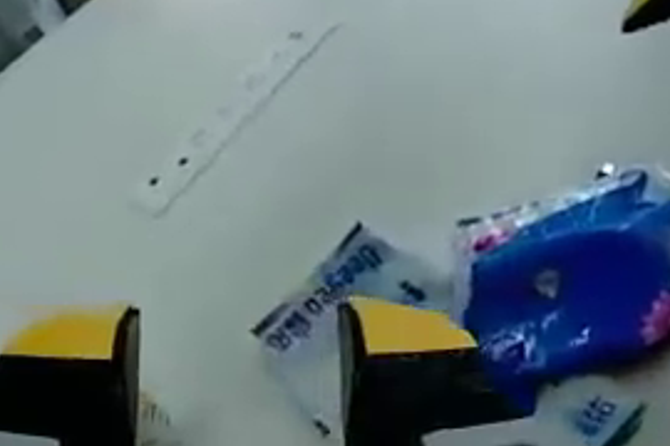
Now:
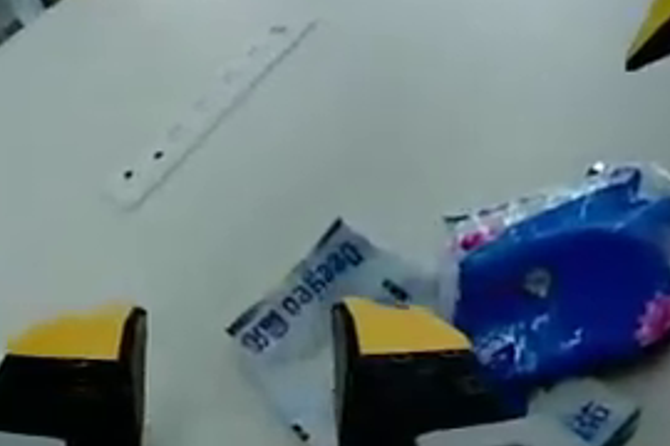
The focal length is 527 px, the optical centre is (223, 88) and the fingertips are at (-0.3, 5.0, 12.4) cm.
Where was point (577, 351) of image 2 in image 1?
[584, 349]
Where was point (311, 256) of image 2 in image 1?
[332, 258]
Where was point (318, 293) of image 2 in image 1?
[338, 294]
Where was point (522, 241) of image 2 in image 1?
[532, 243]
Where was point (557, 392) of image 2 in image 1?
[565, 388]
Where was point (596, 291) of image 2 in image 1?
[604, 290]
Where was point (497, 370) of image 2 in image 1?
[508, 366]
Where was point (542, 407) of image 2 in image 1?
[550, 403]
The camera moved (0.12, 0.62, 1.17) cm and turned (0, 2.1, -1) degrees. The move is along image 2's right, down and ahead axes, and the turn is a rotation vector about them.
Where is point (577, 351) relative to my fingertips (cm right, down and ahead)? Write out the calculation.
In image 1: (584, 349)
Lens distortion: too large to triangulate
Estimated depth: about 18.4 cm
Right of the camera: about 16.7 cm
Down from the camera: about 12.4 cm
From the fingertips = (right, down, depth) - fingertips = (16.7, 12.4, 18.4) - (-0.3, 5.0, 12.4) = (17.0, 7.4, 6.0) cm
Would closing now pinch that exact spot? no
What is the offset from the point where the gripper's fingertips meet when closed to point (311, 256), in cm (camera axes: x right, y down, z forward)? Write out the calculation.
In image 1: (332, 258)
Lens distortion: small
Corrected for the turn = (332, 258) rotated by (0, -2.1, 1) degrees = (309, 259)
Parallax in y = 259 - 256 = 3 px, too small to triangulate
Estimated depth: about 30.4 cm
Right of the camera: about 5.3 cm
Down from the camera: about 10.2 cm
From the fingertips = (right, down, depth) - fingertips = (5.3, 10.2, 30.4) - (-0.3, 5.0, 12.4) = (5.6, 5.2, 18.0) cm
Would closing now pinch that exact spot? no
